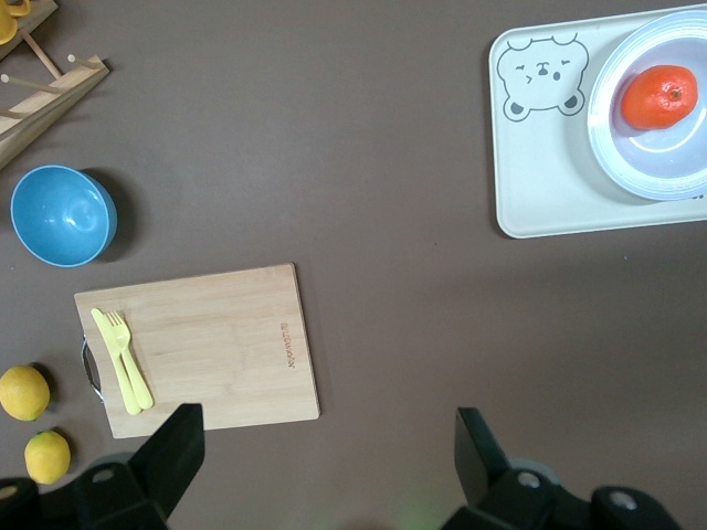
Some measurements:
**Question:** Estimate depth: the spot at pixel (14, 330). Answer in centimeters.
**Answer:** 65.1 centimeters.

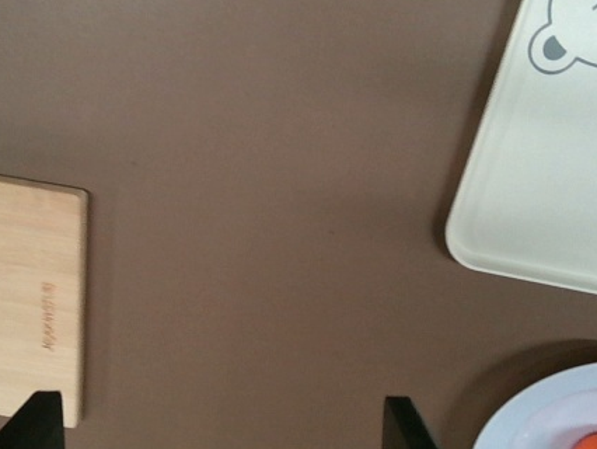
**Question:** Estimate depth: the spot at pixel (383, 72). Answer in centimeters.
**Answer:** 39.8 centimeters.

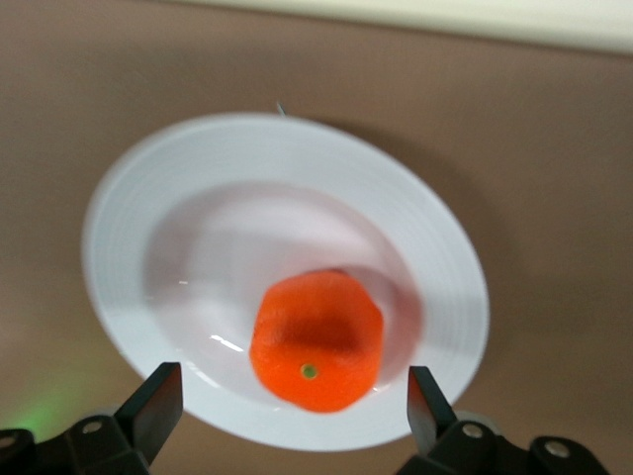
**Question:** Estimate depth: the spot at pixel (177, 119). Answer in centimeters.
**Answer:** 19.3 centimeters.

